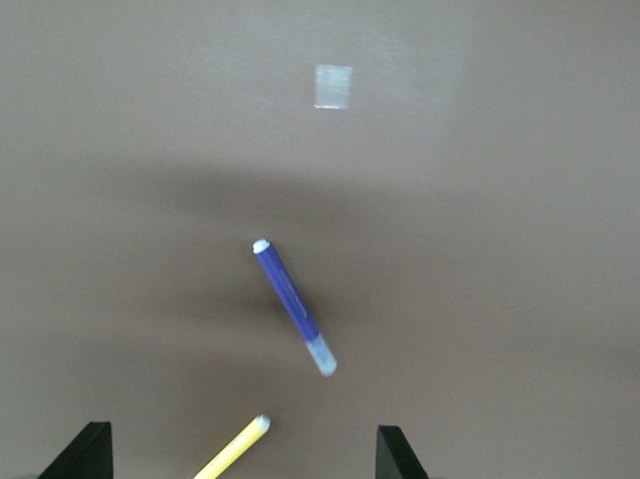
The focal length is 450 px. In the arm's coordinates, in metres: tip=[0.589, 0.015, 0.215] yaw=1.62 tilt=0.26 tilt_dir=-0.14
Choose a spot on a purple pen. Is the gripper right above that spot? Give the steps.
Purple pen: at (263, 249)
Spot straight below the gripper: (273, 253)
Offset right in the picture ~ -0.008 m
Offset up in the picture ~ 0.003 m
Picture right, in the arm's axes = (cos(yaw), sin(yaw)) = (cos(1.62), sin(1.62)) = (-0.049, 0.999)
Picture up, in the arm's axes = (-sin(yaw), cos(yaw)) = (-0.999, -0.049)
Move = offset right * picture right + offset up * picture up = -0.008 * (-0.049, 0.999) + 0.003 * (-0.999, -0.049) = (-0.003, -0.008) m
Goal = tip + move = (0.589, 0.015) + (-0.003, -0.008) = (0.586, 0.007) m
Length of the move = sqrt((-0.003)**2 + (-0.008)**2) = 0.009 m
Lined up (within 0.02 m)? 0.009 < 0.02, so yes
